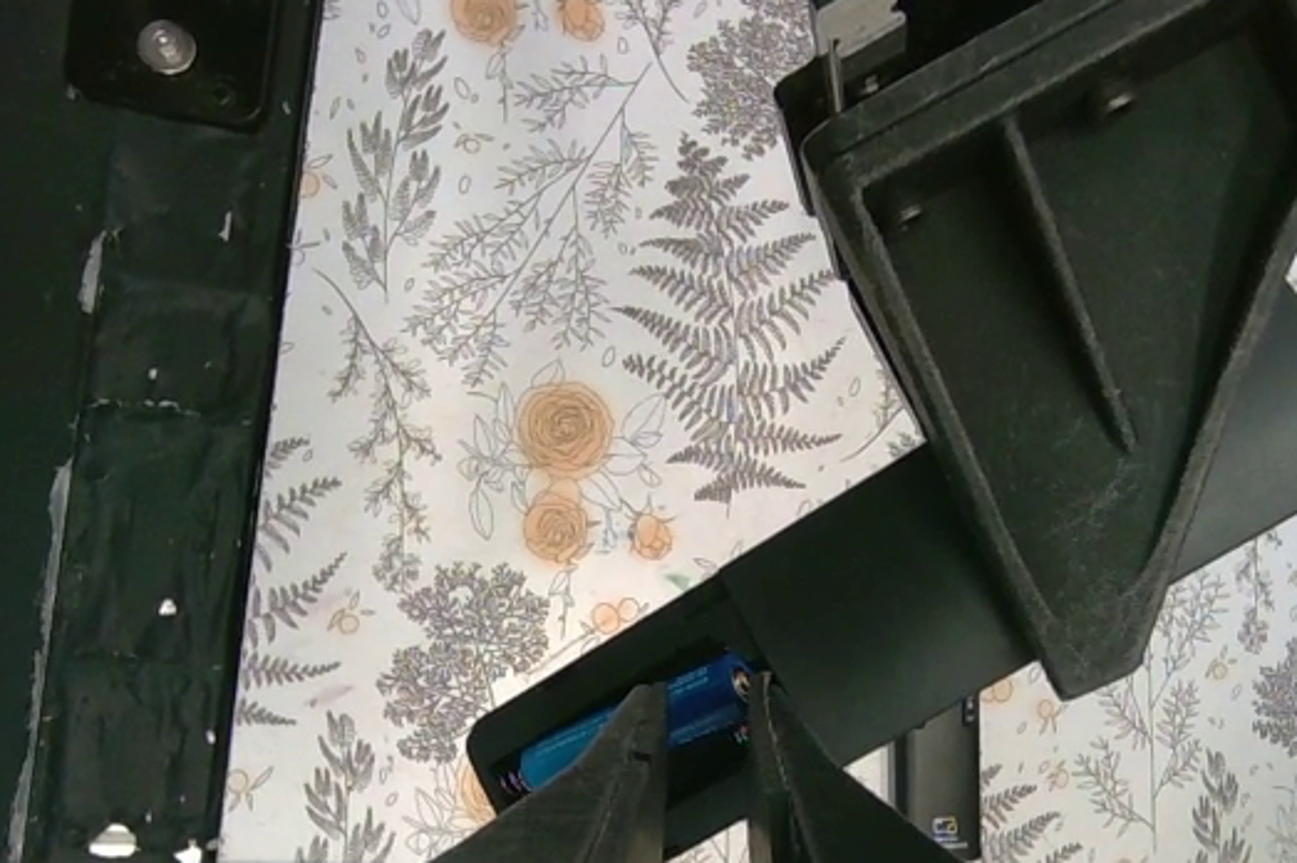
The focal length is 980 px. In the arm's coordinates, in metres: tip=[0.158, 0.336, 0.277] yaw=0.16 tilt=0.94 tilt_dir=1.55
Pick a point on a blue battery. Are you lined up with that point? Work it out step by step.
Blue battery: at (705, 698)
Spot straight below the gripper: (697, 700)
Gap right in the image ≈ 0.002 m
Gap up in the image ≈ 0.000 m
Image right, in the arm's axes = (cos(yaw), sin(yaw)) = (cos(0.16), sin(0.16)) = (0.987, 0.159)
Image up, in the arm's axes = (-sin(yaw), cos(yaw)) = (-0.159, 0.987)
Move = gap right × image right + gap up × image up = 0.002 × (0.987, 0.159) + 0.000 × (-0.159, 0.987) = (0.002, 0.000) m
Target = tip + move = (0.158, 0.336) + (0.002, 0.000) = (0.160, 0.336) m
Distance to move = √(0.002² + 0.000²) = 0.002 m
Lined up (within 0.02 m)? 0.002 < 0.02, so yes
